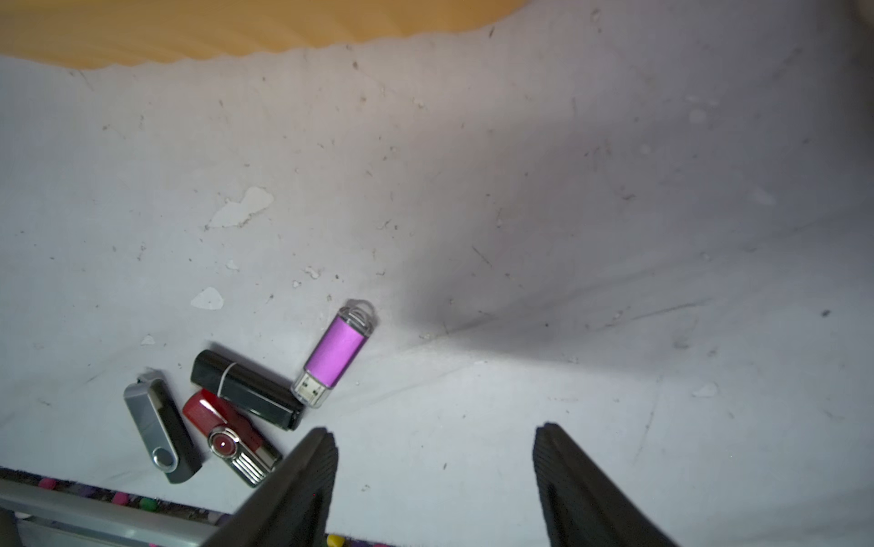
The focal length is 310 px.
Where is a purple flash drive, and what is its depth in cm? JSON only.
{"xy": [350, 329], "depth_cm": 13.9}
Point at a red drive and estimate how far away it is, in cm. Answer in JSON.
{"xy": [235, 441], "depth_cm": 15.8}
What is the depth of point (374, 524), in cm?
16.8
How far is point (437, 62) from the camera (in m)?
0.116
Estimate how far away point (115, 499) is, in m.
0.206
